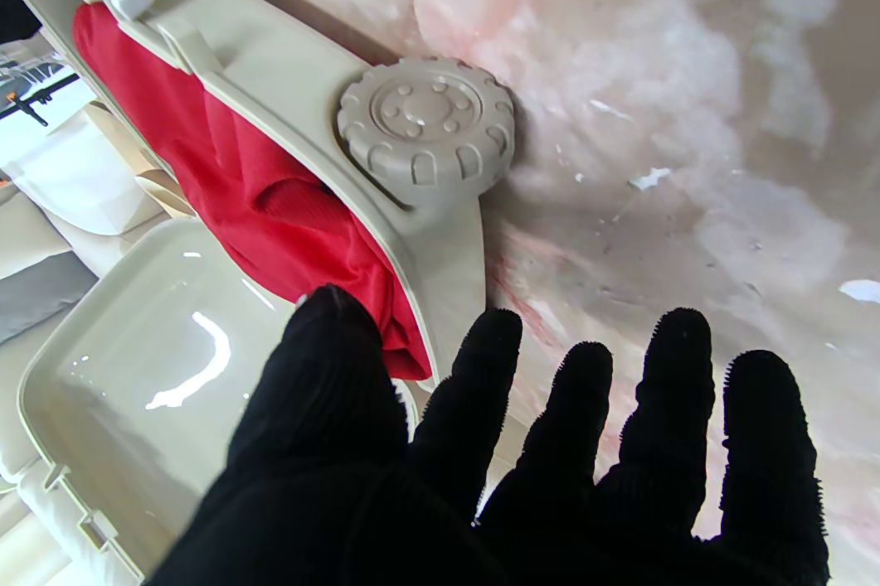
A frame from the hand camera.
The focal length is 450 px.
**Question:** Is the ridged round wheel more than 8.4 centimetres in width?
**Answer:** no

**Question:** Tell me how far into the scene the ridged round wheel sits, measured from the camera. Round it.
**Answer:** 15 centimetres

